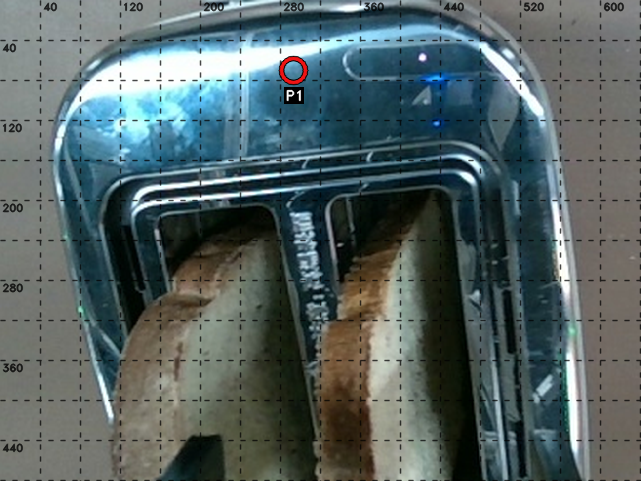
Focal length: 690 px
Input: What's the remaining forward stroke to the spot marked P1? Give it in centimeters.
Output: 3.1 centimetres
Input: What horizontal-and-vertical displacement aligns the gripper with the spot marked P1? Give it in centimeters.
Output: Left by 2.4 centimetres and up by 9.5 centimetres
